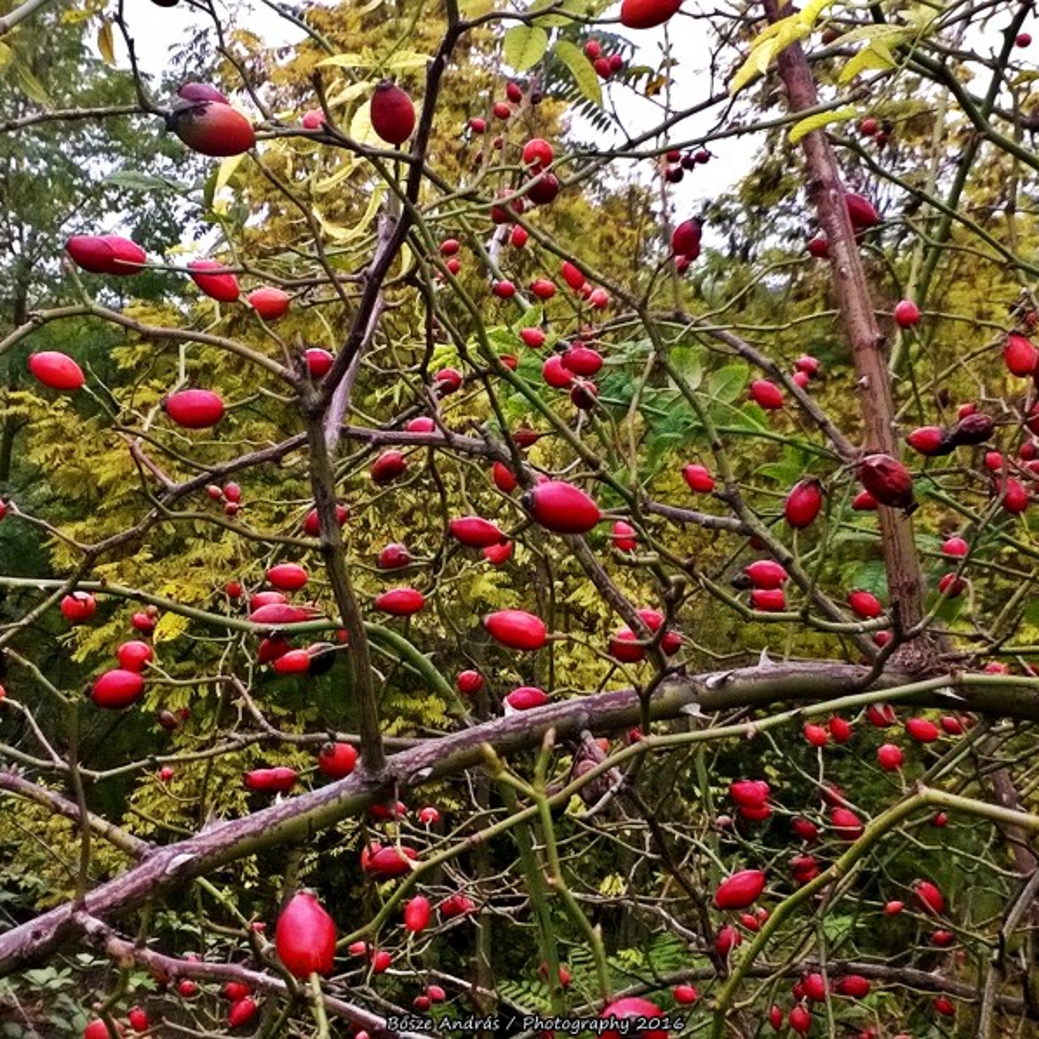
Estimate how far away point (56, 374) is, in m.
0.400
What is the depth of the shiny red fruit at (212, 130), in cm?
28.8
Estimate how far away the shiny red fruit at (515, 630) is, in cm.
38.6
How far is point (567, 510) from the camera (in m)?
0.326
